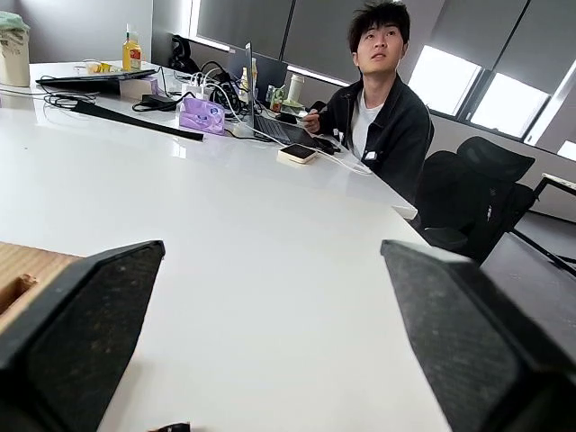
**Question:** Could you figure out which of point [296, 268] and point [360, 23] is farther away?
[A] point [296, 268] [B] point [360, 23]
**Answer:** [B]

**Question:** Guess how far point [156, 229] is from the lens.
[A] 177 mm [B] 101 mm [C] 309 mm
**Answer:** [C]

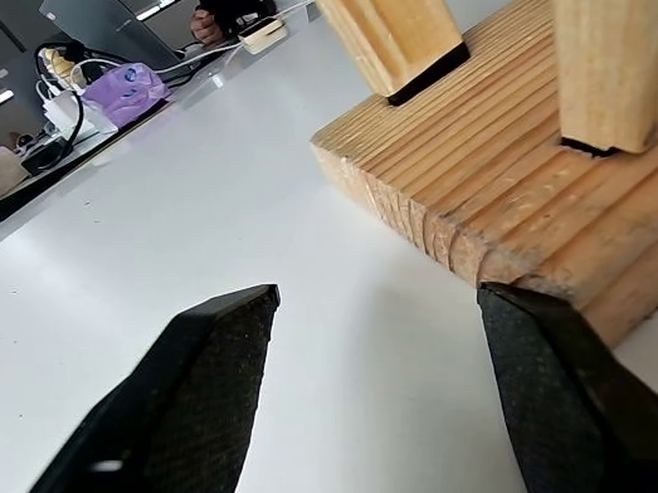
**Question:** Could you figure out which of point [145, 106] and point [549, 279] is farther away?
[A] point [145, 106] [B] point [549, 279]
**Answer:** [A]

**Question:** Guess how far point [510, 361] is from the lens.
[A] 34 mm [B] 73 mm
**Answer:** [B]

